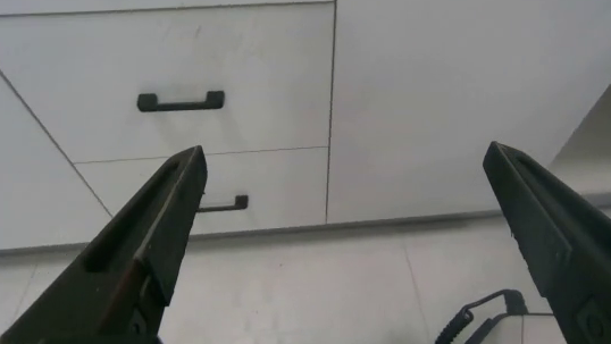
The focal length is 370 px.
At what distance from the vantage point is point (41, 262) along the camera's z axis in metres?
0.788

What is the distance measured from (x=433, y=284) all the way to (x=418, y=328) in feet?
0.320

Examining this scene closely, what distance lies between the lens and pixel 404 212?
2.332 feet

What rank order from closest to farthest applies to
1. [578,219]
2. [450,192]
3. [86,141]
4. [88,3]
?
[578,219], [88,3], [86,141], [450,192]

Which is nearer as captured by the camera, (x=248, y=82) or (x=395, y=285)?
(x=248, y=82)

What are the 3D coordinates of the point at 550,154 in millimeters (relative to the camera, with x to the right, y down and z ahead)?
(417, -29, 613)

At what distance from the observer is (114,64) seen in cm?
42.7

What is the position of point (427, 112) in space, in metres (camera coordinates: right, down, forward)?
(0.172, -0.083, 0.517)

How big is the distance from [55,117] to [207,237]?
16.01 inches

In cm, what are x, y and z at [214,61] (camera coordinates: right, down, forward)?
(-10.5, -12.7, 43.4)

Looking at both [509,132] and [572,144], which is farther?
[572,144]

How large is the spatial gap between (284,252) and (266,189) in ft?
0.759

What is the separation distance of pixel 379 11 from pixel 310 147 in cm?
21.7

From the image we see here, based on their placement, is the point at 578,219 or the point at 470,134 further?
the point at 470,134

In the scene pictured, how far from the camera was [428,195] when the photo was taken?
2.209 ft

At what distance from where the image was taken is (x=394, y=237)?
2.690ft

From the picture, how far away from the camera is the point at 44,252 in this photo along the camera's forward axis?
0.798 meters

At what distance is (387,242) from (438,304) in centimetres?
16.2

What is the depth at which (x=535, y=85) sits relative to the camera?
1.620 feet

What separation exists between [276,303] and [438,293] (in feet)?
1.077

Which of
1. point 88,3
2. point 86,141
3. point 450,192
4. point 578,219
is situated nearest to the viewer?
point 578,219

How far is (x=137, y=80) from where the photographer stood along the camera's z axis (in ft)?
1.459

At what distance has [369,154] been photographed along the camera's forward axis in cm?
57.5
